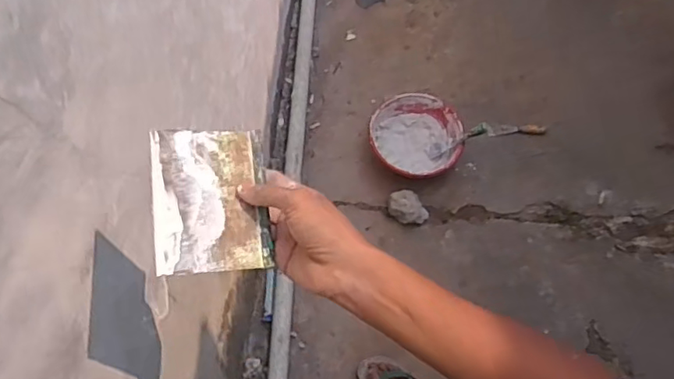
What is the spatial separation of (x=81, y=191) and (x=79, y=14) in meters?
0.165

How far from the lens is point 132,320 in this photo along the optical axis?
27.40 inches

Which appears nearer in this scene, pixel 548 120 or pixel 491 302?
pixel 491 302

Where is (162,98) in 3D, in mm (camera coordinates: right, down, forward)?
(-224, -117, 744)

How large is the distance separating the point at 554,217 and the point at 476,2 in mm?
812

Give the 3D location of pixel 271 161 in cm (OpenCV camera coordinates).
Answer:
(-18.1, -7.7, 160.4)

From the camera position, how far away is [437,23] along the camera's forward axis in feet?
6.004

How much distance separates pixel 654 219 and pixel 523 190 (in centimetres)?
34.7

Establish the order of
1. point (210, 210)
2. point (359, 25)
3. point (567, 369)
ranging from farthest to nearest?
point (359, 25) → point (210, 210) → point (567, 369)

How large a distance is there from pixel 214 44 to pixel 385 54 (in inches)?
35.13

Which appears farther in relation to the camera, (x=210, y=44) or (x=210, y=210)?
(x=210, y=44)

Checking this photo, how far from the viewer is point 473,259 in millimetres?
1502

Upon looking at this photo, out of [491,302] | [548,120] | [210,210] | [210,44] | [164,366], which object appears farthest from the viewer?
[548,120]

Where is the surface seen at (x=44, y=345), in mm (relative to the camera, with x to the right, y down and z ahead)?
(-255, 137, 504)

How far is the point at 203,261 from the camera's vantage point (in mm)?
435

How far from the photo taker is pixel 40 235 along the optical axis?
19.40 inches

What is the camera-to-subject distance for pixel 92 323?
594 mm

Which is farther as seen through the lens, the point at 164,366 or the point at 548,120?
the point at 548,120

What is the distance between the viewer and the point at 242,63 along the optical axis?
118.5 cm

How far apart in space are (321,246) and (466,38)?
155.2 cm

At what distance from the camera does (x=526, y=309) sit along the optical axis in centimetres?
141.8

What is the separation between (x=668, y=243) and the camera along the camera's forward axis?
1.495 m

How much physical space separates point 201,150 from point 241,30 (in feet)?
2.467
